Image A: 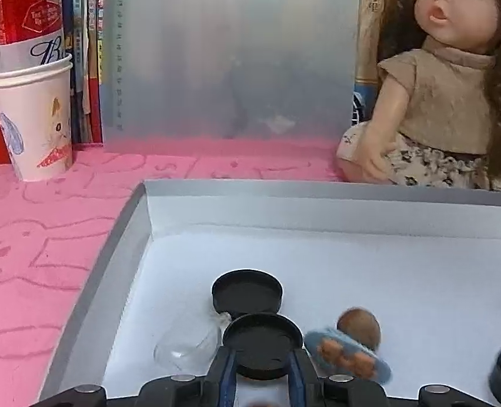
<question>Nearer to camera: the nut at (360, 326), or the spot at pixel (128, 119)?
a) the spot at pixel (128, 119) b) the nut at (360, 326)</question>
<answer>b</answer>
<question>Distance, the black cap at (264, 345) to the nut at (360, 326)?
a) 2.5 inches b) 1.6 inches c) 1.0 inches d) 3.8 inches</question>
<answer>b</answer>
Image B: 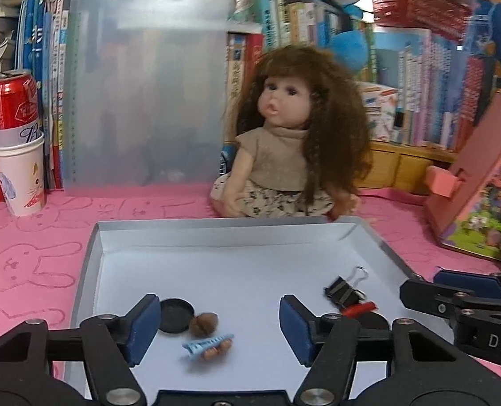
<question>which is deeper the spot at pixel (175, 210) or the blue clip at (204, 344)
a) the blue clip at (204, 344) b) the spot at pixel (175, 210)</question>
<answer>b</answer>
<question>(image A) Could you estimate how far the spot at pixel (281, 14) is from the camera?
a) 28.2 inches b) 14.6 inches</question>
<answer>b</answer>
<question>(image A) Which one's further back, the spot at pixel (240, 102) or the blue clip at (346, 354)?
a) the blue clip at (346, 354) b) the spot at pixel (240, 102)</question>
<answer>b</answer>
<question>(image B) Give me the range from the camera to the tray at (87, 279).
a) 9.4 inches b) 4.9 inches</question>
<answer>a</answer>
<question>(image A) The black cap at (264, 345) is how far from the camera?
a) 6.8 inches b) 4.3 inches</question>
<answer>a</answer>
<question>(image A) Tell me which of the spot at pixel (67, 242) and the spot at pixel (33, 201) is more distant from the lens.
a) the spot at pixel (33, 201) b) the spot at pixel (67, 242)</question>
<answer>a</answer>
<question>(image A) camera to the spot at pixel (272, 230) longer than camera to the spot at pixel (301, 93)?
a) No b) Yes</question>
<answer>a</answer>
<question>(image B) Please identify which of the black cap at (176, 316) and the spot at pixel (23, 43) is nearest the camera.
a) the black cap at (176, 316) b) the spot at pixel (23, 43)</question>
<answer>a</answer>
